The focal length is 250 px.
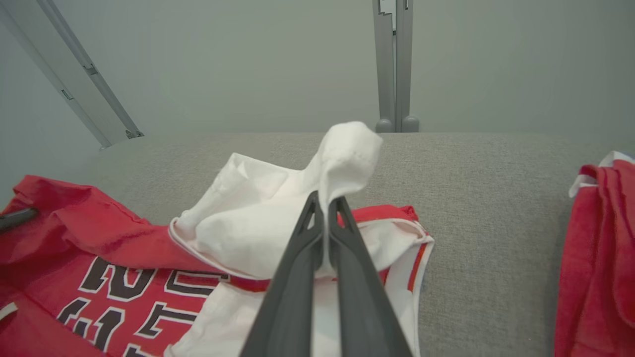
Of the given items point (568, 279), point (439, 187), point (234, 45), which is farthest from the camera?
point (234, 45)

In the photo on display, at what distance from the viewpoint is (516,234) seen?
17.1 cm

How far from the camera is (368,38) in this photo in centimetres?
48.0

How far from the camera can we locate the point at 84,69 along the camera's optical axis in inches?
28.56

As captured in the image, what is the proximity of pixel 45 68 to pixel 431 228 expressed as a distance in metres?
1.039

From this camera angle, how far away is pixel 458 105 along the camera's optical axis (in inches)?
19.74

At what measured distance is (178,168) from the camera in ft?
1.180

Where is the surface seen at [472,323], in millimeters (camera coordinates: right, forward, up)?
(87, 135, -83)

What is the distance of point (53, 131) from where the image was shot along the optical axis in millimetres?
663

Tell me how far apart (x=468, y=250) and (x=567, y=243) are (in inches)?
2.17

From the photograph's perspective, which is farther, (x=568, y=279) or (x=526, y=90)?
(x=526, y=90)

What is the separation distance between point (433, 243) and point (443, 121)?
44.2 cm

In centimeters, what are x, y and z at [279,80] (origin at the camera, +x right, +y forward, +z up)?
(-9.0, 58.4, 22.9)

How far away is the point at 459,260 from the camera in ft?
0.539

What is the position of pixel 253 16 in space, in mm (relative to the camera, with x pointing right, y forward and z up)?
(-134, 508, 337)

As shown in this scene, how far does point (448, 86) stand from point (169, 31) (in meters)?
0.646

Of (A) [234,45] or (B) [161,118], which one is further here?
(B) [161,118]

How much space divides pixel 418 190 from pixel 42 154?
0.940 metres

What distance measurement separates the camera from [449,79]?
0.474 m

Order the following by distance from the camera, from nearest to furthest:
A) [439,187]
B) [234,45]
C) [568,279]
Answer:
[568,279], [439,187], [234,45]

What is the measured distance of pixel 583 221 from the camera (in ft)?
0.415

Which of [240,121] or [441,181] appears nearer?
[441,181]

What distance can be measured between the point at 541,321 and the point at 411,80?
0.469 meters
